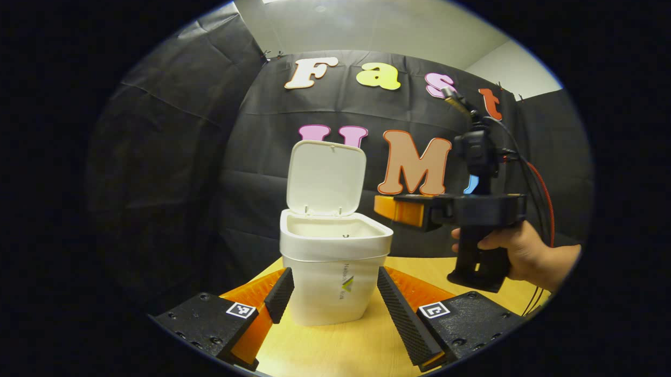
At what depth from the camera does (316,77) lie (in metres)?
0.72

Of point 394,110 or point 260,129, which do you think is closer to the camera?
point 394,110

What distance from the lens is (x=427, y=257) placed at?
0.66 metres

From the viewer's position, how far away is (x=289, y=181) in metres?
0.37

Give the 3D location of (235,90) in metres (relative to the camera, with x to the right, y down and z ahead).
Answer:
(-0.534, -0.595, 0.646)

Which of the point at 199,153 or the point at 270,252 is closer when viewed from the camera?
the point at 199,153

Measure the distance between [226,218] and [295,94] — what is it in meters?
0.82

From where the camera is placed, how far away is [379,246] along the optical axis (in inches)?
9.99

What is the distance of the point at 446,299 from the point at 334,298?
0.25 meters

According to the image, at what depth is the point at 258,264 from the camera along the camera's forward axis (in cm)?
77.9

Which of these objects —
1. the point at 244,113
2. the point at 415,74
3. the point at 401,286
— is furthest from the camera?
the point at 244,113

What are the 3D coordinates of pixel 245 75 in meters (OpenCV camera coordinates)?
(-0.518, -0.736, 0.659)

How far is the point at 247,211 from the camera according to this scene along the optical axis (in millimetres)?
770

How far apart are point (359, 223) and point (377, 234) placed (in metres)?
0.10

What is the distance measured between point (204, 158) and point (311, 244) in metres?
0.71

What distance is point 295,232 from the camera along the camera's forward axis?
0.39m

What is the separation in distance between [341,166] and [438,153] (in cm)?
49.0

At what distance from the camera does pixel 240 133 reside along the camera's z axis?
30.02 inches

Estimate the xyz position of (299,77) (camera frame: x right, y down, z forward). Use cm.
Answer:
(-20.3, -69.9, 73.8)

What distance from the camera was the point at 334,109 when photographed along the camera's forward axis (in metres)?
0.70

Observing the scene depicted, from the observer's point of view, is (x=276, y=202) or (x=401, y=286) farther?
(x=276, y=202)

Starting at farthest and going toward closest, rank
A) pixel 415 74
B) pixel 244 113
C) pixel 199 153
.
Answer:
pixel 244 113 → pixel 415 74 → pixel 199 153

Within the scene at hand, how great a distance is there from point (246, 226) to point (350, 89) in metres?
0.94
